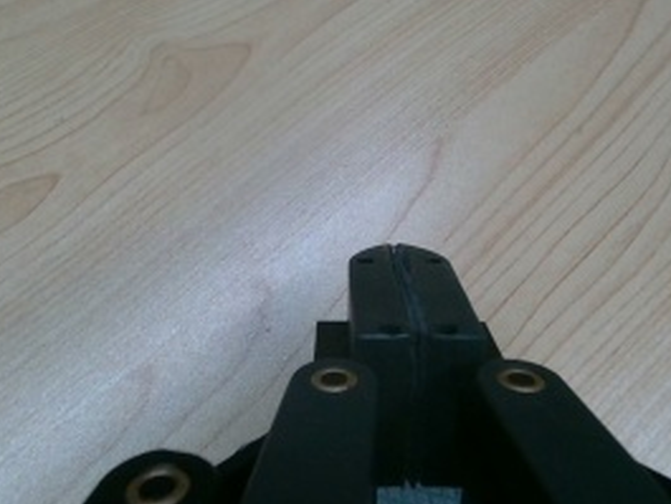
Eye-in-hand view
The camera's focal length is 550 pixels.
Is point (231, 322) further back in the scene than point (282, 462)? yes
Find the depth of point (145, 117). Measure in metres. Number only. 0.150
How far into the scene is point (87, 143), counting from the camera (metres)? Number only. 0.145
Tell me if point (188, 252) is nearer to the camera than 0.2 m. yes
From where this photo was taken, how far away is point (97, 105) (metres)? Number only. 0.150
Give the depth of point (505, 289) relative to the camera. Measure in metres. Number only. 0.137
